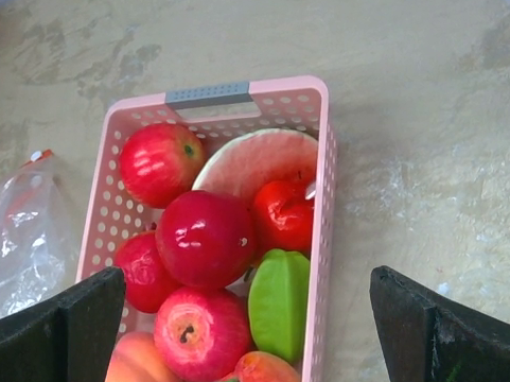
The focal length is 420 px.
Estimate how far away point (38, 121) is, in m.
0.54
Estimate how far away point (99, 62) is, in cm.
52.2
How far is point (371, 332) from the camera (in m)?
0.34
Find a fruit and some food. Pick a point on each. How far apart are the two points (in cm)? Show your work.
Fruit: at (201, 329), depth ≈ 31.3 cm
Food: at (163, 154), depth ≈ 35.4 cm
Gap in the image plane ≈ 14.4 cm
Depth gap = 35.4 - 31.3 = 4.1 cm
Straight-line distance = √(gap in the image plane² + depth gap²) = √(14.4² + 4.1²) = 15.0 cm
